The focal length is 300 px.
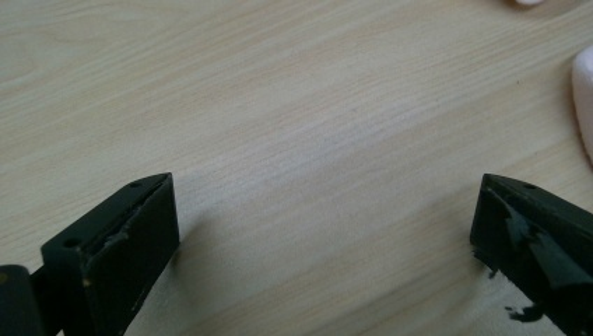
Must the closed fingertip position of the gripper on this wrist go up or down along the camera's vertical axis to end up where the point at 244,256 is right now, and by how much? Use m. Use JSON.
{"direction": "down", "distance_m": 0.021}

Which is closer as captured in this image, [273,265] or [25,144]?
[273,265]

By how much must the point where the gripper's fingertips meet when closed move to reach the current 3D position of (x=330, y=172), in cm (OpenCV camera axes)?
(0.2, -0.6, -0.7)

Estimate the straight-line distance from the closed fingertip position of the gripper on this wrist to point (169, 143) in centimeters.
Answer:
6.0

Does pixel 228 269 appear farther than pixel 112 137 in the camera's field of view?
No

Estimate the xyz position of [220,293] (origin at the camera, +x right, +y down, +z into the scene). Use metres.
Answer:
(-0.024, 0.038, 0.093)

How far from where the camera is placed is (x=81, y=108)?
12.2 cm

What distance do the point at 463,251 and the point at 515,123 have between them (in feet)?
0.179

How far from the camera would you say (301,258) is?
0.096 meters

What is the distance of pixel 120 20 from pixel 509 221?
172mm

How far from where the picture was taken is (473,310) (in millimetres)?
87

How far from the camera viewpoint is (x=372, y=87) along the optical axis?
4.77 inches

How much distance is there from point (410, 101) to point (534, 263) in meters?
0.071

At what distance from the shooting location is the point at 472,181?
0.339 ft

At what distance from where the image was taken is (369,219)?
0.327 ft

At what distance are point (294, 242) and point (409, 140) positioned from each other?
55mm

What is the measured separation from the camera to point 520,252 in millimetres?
68

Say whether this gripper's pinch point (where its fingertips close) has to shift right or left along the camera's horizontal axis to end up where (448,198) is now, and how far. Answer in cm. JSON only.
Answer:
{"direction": "right", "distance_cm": 4.1}

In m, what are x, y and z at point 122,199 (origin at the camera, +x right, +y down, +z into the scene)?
(-0.041, 0.007, 0.070)

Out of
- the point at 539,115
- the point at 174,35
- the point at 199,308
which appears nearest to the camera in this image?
the point at 199,308

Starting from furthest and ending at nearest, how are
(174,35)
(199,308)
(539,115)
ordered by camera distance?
(174,35) > (539,115) > (199,308)

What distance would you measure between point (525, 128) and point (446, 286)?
67 mm

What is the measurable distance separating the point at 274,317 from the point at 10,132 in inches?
4.92

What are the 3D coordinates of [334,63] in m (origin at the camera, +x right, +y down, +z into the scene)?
(0.016, -0.044, 0.127)

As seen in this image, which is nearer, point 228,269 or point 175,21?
point 228,269

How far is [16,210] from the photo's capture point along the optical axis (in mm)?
106

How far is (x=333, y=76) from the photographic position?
0.124m
